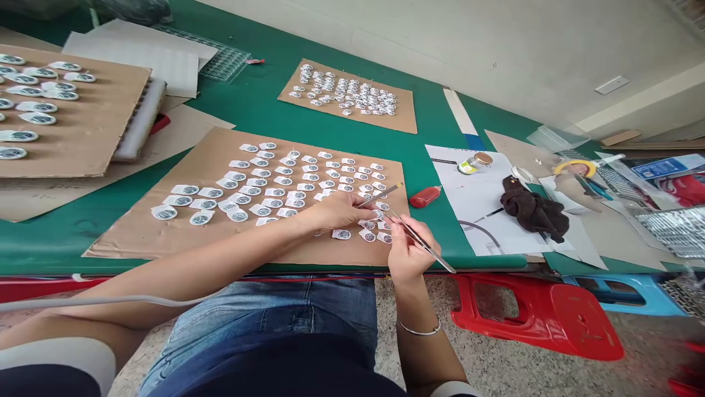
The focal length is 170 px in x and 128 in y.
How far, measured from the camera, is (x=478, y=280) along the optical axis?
95.4 centimetres

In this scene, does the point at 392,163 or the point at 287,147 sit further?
the point at 392,163

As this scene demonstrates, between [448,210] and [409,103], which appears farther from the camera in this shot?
[409,103]

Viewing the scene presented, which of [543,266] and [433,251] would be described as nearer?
[433,251]

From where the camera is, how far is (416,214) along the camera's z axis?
1.212 feet

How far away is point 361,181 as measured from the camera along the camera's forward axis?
0.37 meters

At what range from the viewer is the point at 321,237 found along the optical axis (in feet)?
0.88

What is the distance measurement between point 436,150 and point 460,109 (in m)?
0.40

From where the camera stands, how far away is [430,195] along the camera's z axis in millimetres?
361

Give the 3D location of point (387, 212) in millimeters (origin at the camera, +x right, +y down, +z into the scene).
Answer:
(56, 44, 341)

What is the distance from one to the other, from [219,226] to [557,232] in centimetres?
70.0

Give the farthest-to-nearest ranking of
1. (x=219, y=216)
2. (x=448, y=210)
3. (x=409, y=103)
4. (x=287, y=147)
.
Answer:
(x=409, y=103) → (x=448, y=210) → (x=287, y=147) → (x=219, y=216)

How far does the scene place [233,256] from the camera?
0.588ft

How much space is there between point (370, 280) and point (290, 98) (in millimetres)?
661

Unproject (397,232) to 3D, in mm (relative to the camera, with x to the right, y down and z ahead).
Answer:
(51, 66, 234)

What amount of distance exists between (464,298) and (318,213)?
1.25m

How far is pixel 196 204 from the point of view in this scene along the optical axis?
249mm

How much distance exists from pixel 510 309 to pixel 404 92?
1.89 metres

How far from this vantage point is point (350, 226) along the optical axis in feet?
0.97

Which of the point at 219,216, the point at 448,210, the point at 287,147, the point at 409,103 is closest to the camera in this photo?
the point at 219,216

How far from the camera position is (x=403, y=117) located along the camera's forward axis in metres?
0.57

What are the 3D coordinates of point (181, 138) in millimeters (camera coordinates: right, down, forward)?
(-321, -138, 308)

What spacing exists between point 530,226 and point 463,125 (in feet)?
1.68
